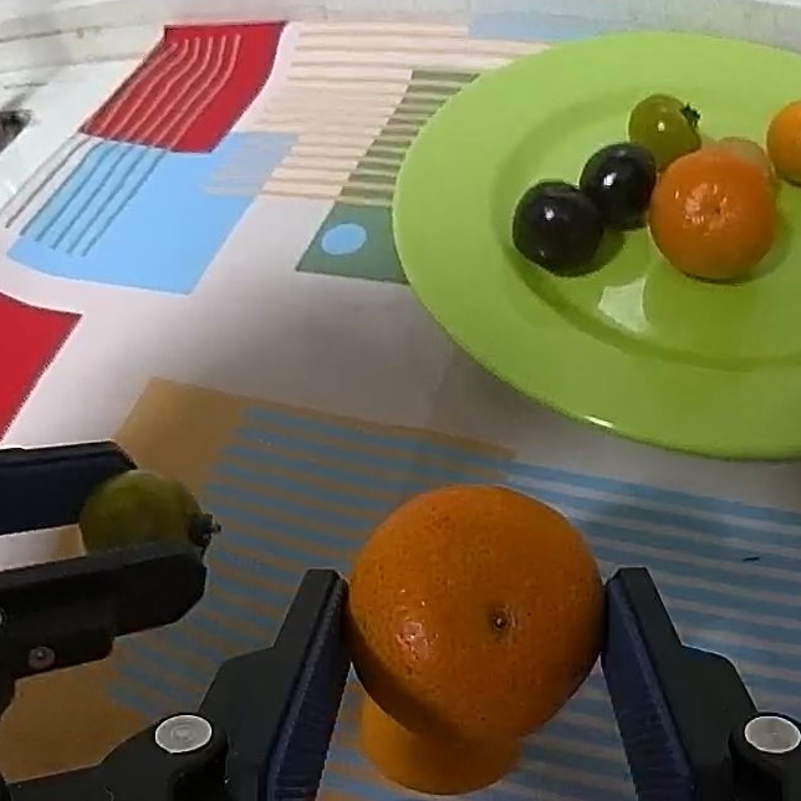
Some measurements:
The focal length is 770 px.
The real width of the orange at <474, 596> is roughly 3.7 centimetres.
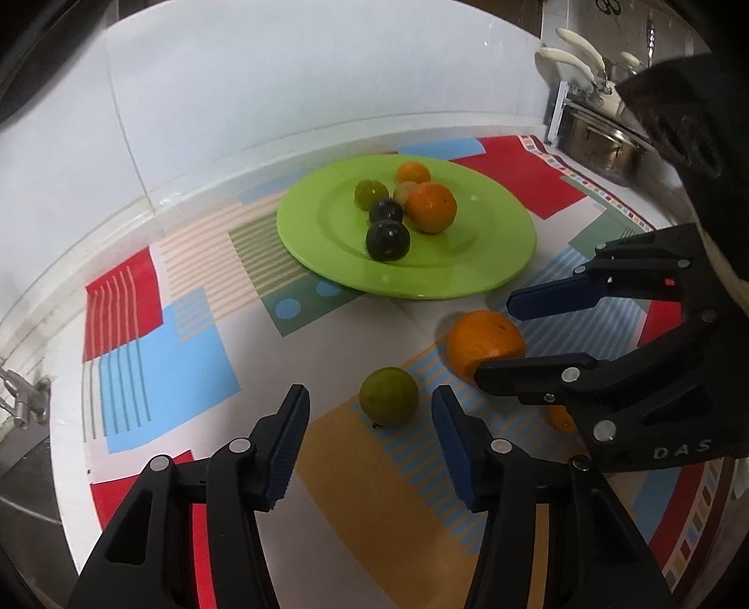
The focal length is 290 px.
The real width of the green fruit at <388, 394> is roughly 2.6 centimetres.
